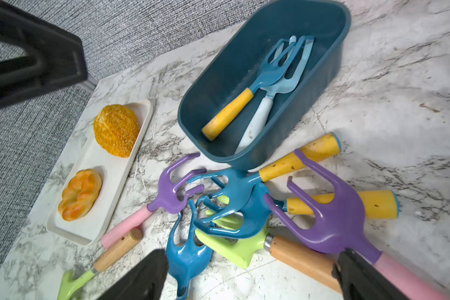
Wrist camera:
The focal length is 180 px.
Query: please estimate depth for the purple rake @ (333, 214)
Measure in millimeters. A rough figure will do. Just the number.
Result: 176
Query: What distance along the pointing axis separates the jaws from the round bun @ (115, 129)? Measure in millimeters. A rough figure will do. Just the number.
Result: 300
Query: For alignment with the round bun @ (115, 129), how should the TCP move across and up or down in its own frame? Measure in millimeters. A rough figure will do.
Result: left: 287 / down: 33
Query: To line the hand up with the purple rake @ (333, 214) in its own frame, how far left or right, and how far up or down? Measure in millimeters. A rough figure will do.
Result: right: 78 / down: 37
